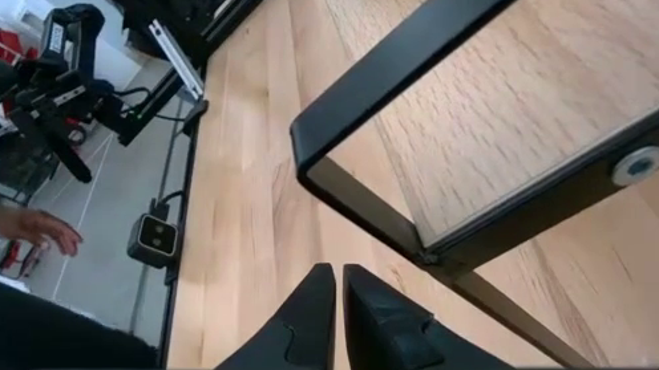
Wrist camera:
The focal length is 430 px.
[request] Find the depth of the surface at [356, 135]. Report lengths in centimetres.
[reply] 35.3 cm
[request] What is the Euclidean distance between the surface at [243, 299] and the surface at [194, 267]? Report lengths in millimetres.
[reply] 107 mm
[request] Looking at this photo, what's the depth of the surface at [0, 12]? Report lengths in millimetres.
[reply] 3139 mm
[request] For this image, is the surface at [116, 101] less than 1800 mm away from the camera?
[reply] yes
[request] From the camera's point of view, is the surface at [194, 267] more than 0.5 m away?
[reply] no
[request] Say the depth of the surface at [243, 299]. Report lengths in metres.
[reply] 0.346 m
